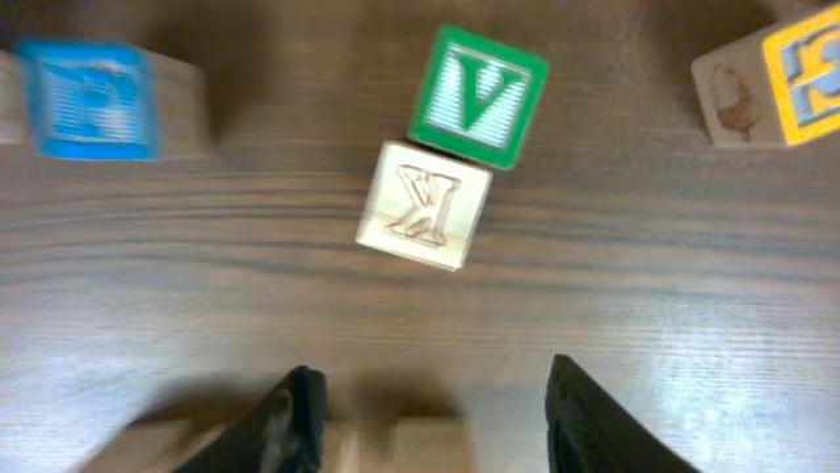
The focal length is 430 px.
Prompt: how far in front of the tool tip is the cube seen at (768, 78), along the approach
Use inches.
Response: 1.9 inches

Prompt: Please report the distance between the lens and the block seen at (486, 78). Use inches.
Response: 4.5 inches

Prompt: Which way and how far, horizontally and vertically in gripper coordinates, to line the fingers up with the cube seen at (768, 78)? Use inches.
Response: 3.7 inches to the right / 2.4 inches up

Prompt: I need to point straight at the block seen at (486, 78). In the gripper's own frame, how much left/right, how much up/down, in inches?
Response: 0.7 inches to the right / 2.4 inches up

